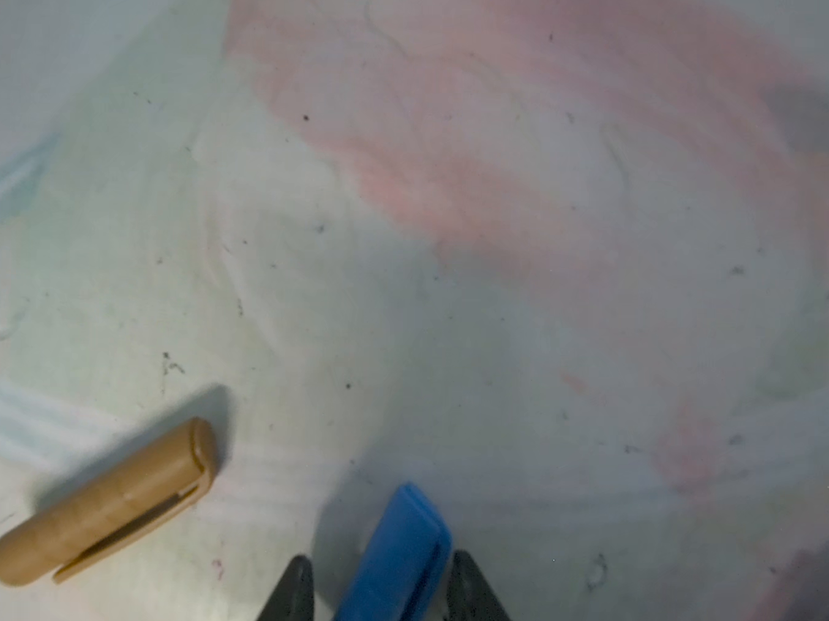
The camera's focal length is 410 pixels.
true width of the golden-brown cap at column 105, row 509 - 0.7 inches
longest side of the golden-brown cap at column 105, row 509 - 2.3 inches
est. distance the golden-brown cap at column 105, row 509 to the blue cap at column 387, row 599 - 2.6 inches
